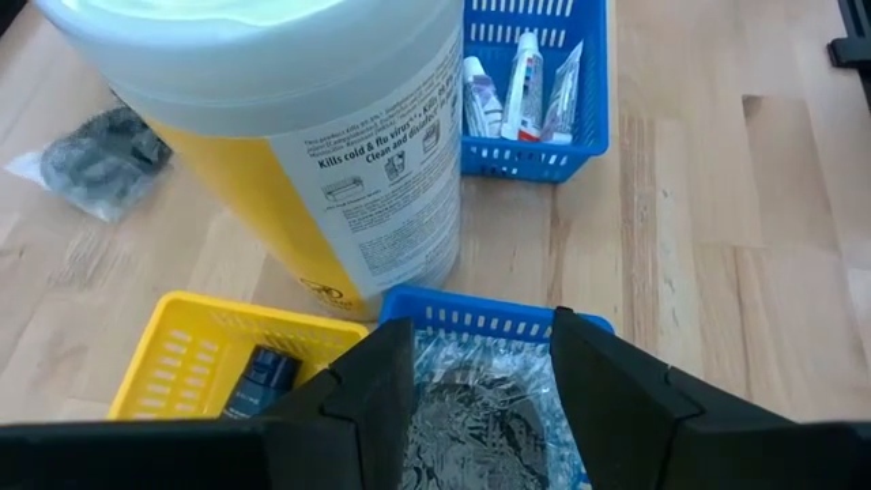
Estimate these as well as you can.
- Give me the fingertip distance to the blue basket near (566, 21). Give it in cm. Reply in plain English.
- Distance from the fingertips to the blue basket near (566, 21): 30.6 centimetres.
- Say how the jaws should travel, in their own frame, to arrive at the yellow basket near (204, 334). Give it in cm. Use a full sentence.
- Relative to the jaws and in their own frame, the yellow basket near (204, 334) is 14.3 centimetres to the left, 7.4 centimetres down and 12.0 centimetres forward.
- The gripper needs to line up with the dark bottle; what side-to-side move does that take, in cm? Use a full sentence.
- The left/right displacement of the dark bottle relative to the tool tip is 10.2 centimetres to the left.
- How far past the fingertips, in the pointing direction, is the dark bottle, in cm? Use a full sentence.
- Counting only the direction the gripper points, the dark bottle is ahead of the jaw tips by 9.9 centimetres.
